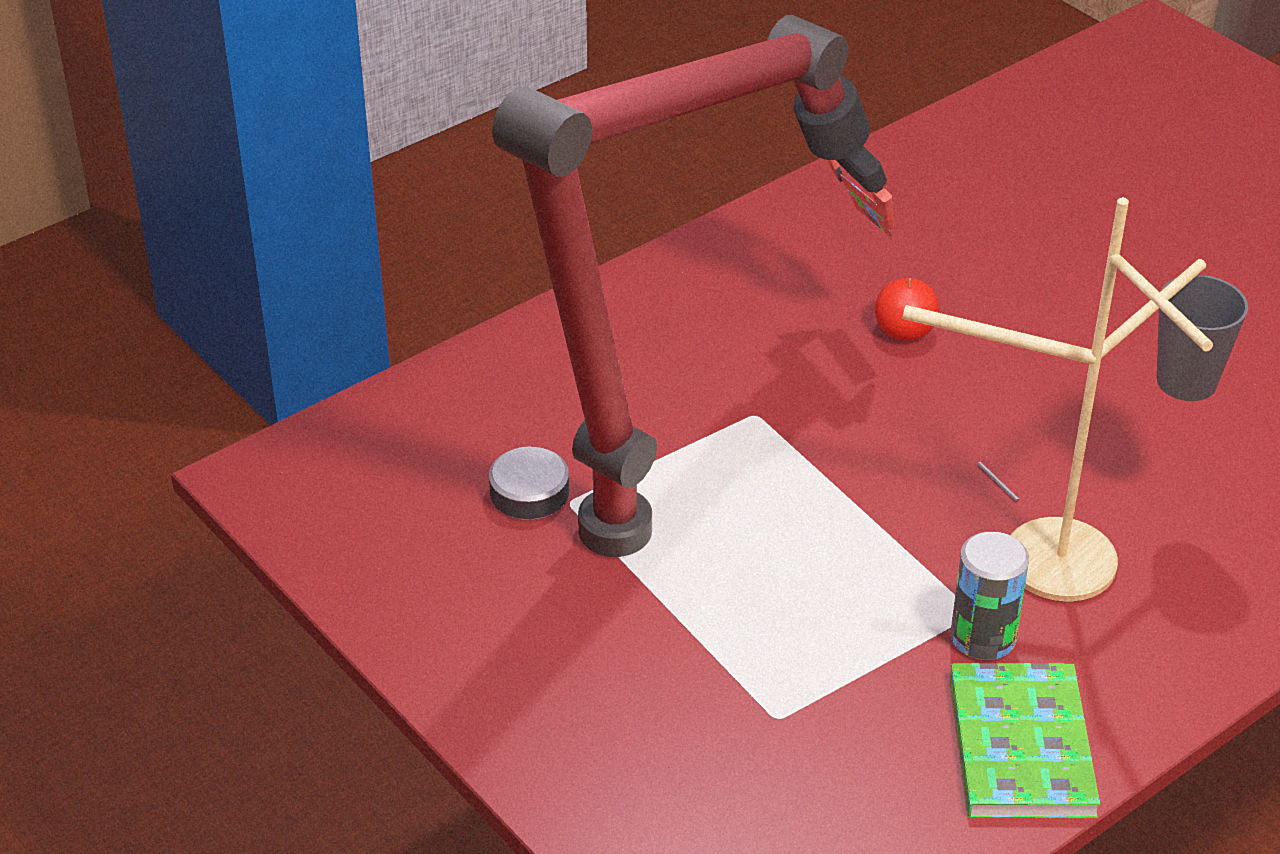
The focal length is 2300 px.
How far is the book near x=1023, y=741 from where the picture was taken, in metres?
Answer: The distance from the camera to the book near x=1023, y=741 comes out to 2.19 m.
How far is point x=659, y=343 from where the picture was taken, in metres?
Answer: The distance from the camera to point x=659, y=343 comes out to 2.66 m.
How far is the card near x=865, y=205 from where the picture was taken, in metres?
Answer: The distance from the camera to the card near x=865, y=205 comes out to 2.56 m.
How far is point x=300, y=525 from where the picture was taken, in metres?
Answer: The distance from the camera to point x=300, y=525 comes out to 2.44 m.
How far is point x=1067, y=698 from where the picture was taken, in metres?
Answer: The distance from the camera to point x=1067, y=698 comes out to 2.23 m.
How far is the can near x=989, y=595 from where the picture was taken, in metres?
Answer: The distance from the camera to the can near x=989, y=595 comes out to 2.23 m.
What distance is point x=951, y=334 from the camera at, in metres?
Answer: The camera depth at point x=951, y=334 is 2.68 m.
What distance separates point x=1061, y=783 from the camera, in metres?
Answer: The camera depth at point x=1061, y=783 is 2.15 m.
